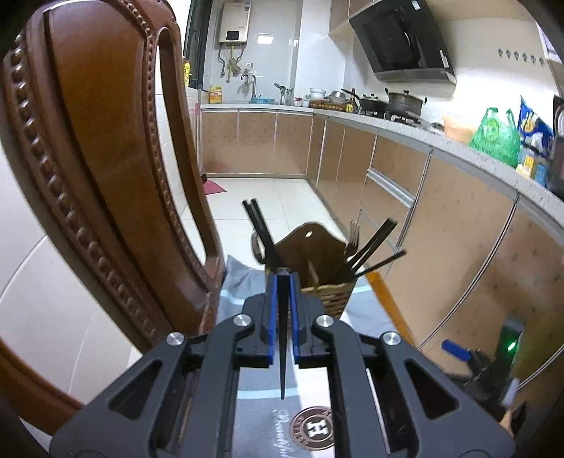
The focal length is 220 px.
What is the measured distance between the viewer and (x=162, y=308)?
0.615 feet

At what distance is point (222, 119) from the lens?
1.899m

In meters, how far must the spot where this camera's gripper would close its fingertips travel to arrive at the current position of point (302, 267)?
0.241

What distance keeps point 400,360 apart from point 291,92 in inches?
96.28

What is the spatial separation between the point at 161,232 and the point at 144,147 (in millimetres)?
97

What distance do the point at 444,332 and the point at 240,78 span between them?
2815mm

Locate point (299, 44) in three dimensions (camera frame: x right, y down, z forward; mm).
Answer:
(180, -1889, 1711)

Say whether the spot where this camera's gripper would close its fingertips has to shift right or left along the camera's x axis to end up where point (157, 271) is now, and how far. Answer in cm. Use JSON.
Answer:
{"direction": "left", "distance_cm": 12.9}

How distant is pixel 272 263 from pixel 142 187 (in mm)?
222

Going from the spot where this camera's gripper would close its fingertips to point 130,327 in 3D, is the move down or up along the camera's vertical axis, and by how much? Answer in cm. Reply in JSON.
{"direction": "down", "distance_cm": 5.4}

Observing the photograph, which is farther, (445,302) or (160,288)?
(445,302)

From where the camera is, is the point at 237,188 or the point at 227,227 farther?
the point at 237,188

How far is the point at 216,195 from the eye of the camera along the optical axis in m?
1.852

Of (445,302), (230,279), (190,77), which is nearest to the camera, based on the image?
(230,279)

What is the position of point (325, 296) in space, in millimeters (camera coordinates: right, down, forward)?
(70, 119, 337)

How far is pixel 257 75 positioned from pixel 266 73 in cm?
10.9

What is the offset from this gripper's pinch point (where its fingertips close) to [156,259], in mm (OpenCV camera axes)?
(-132, 3, 67)

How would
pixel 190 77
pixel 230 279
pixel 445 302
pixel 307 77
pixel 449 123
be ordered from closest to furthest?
pixel 230 279
pixel 445 302
pixel 449 123
pixel 190 77
pixel 307 77

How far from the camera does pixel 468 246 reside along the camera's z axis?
0.492 metres

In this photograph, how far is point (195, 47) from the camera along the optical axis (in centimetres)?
154.7

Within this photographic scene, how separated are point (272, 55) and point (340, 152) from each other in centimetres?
165.1

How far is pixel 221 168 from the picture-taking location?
2.186 meters

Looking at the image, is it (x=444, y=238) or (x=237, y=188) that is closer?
(x=444, y=238)

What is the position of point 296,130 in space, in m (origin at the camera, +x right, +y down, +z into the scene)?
(0.148, -0.945, 2.062)

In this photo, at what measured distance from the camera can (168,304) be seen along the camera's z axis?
20.0 centimetres

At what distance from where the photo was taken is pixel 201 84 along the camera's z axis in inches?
78.96

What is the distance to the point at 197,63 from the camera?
1749mm
